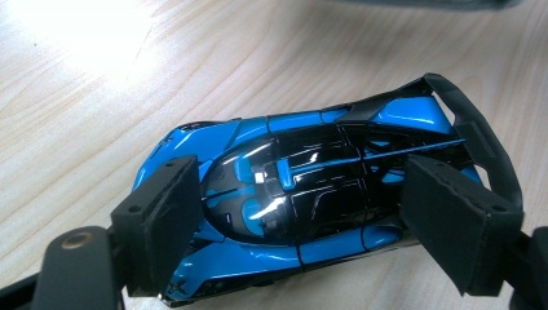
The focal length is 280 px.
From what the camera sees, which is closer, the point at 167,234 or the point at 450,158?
the point at 167,234

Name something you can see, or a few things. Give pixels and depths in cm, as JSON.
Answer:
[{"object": "blue toy car", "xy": [303, 193], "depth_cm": 9.8}]

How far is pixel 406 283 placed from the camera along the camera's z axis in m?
0.119

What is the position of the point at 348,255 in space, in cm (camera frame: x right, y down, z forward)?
(2.7, 3.6, 10.1)

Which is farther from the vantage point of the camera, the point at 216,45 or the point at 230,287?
the point at 216,45

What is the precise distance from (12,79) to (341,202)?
7.05 inches

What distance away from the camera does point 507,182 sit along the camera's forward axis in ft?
0.345

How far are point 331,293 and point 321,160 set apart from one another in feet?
0.187

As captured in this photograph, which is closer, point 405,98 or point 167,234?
point 167,234

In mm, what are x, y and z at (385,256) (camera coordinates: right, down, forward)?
(49, 44, 123)

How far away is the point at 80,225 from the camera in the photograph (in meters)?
0.119

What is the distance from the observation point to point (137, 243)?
6.0cm

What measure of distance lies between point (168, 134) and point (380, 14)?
0.541ft

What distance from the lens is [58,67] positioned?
0.153 meters

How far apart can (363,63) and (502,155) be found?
0.295ft

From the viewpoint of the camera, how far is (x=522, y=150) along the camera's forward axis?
0.498 feet

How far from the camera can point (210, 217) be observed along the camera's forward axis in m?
0.101

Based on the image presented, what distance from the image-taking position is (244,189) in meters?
0.105
